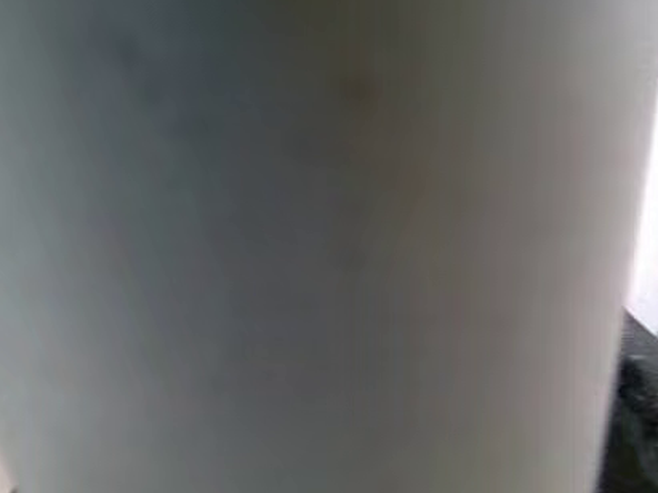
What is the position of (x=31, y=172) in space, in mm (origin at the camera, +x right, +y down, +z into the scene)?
(-19, -5, 41)

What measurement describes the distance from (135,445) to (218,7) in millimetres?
33

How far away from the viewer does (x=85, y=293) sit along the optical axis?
0.045 m

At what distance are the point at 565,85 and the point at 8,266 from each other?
40mm

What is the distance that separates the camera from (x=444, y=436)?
51 mm

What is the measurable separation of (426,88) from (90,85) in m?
0.020

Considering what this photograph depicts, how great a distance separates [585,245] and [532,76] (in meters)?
0.014

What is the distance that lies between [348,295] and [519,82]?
1.8cm

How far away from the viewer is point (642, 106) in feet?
0.158

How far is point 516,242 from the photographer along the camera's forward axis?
0.150 feet

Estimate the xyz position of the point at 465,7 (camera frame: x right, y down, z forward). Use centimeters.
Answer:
(0.8, -1.4, 3.9)

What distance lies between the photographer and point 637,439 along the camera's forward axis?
6.3cm

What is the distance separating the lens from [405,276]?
0.149ft

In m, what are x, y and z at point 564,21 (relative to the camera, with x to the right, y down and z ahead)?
(0.015, -0.014, 0.041)

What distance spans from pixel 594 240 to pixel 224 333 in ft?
0.094

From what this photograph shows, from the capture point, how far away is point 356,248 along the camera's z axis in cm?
4.4

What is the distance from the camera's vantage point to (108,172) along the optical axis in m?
0.041

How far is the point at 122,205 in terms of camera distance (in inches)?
1.65
